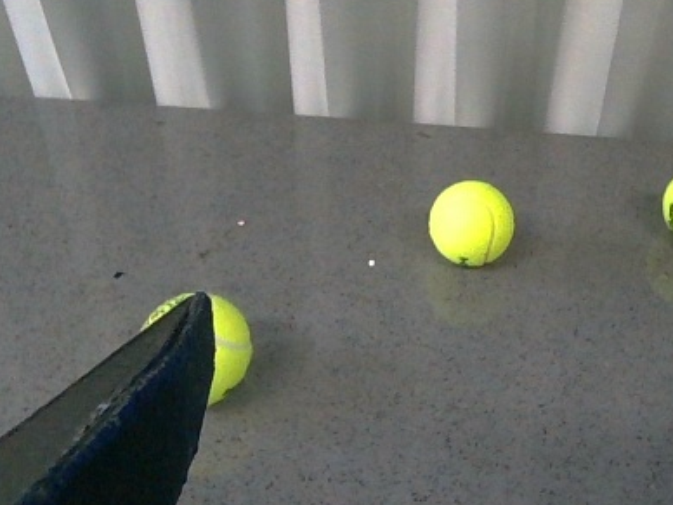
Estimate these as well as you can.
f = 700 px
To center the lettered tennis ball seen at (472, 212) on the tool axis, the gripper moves 26 millimetres to the right and 218 millimetres down.
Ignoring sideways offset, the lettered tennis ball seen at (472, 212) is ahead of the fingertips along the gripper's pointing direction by 369 millimetres.
